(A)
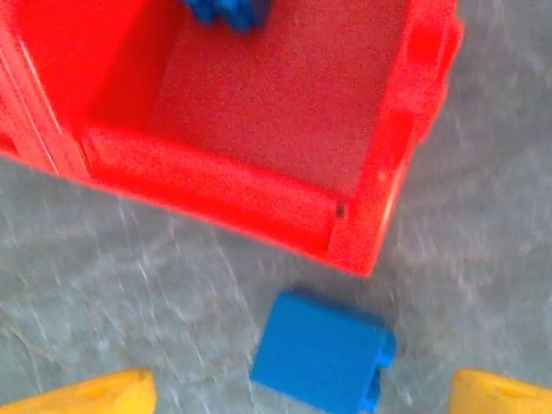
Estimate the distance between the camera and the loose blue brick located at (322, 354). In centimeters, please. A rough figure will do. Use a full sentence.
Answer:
The camera sees the loose blue brick located at (322, 354) at a depth of 14 centimetres.
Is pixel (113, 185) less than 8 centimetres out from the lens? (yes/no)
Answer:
No
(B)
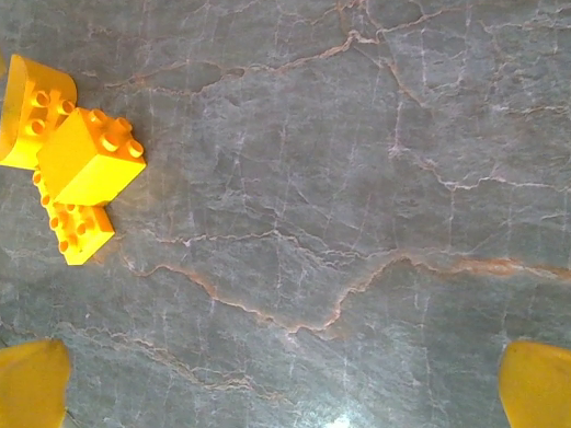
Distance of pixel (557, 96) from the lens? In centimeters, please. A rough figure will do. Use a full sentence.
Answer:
Pixel (557, 96) appears at a camera distance of 14 centimetres.
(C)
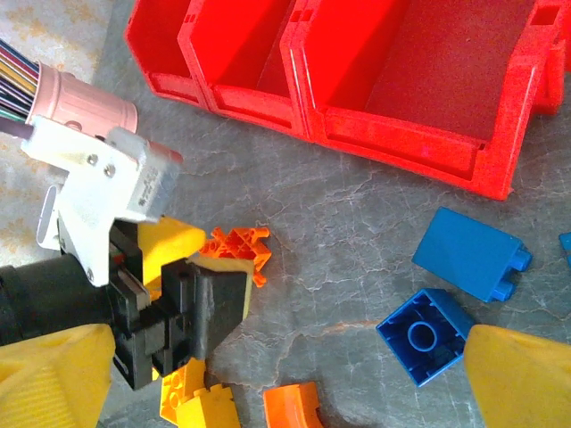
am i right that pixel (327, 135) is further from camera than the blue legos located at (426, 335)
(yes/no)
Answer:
Yes
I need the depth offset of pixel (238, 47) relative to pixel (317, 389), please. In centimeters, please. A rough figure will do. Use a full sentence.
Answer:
The depth gap between pixel (317, 389) and the farther pixel (238, 47) is 6 centimetres.
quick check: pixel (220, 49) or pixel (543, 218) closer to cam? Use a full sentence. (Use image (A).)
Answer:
Between pixel (220, 49) and pixel (543, 218), the one more in the foreground is pixel (543, 218).
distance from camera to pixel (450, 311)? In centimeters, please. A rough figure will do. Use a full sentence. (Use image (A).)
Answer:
The estimated depth of pixel (450, 311) from the camera is 16 centimetres.
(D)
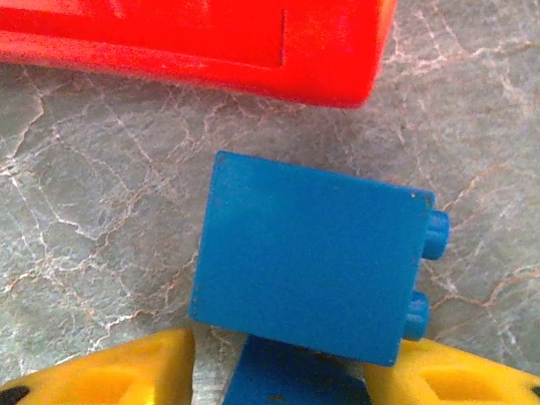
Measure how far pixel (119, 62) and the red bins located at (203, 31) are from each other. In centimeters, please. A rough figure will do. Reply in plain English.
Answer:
Straight-line distance, pixel (119, 62) to the red bins located at (203, 31): 2 centimetres.
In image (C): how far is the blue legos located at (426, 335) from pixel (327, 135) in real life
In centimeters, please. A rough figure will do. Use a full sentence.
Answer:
The estimated distance from the blue legos located at (426, 335) to pixel (327, 135) is 13 centimetres.
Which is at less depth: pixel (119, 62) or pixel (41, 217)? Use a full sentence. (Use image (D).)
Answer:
Checking pixel (119, 62) against pixel (41, 217), the one with less depth is pixel (119, 62).
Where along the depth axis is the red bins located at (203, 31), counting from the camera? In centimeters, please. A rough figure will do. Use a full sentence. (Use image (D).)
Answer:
The distance from the camera to the red bins located at (203, 31) is 6 centimetres.
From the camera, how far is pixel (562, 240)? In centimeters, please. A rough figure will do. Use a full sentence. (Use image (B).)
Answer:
Pixel (562, 240) has a depth from the camera of 14 centimetres.
